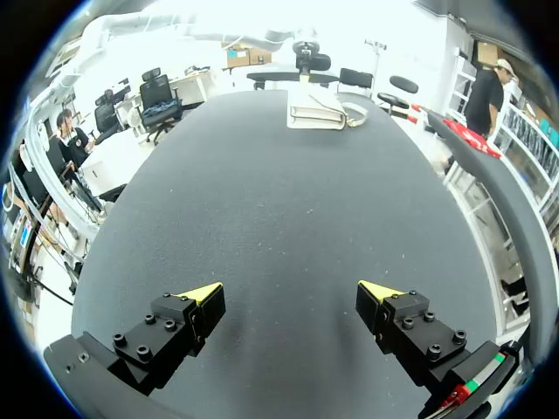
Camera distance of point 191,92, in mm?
2304 millimetres
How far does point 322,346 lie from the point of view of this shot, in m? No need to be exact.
0.14 metres
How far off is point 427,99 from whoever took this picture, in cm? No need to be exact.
210 centimetres
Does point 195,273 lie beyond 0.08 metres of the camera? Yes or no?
yes
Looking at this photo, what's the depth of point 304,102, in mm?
372 millimetres
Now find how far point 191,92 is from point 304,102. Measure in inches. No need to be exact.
125 inches
